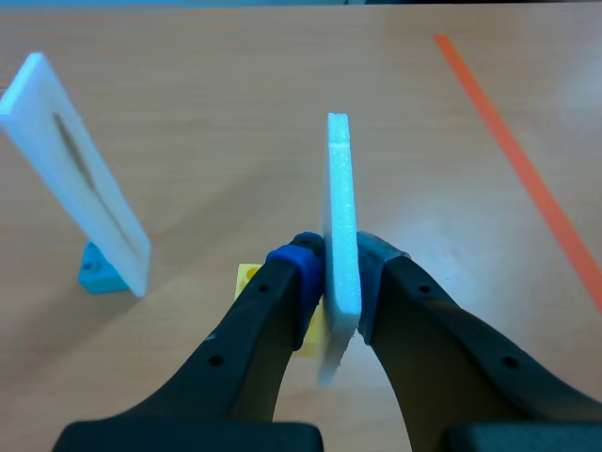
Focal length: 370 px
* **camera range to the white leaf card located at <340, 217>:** 0.093m
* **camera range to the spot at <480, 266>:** 0.261m
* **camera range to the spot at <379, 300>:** 0.101m
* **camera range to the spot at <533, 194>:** 0.299m
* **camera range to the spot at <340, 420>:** 0.205m
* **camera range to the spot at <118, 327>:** 0.232m
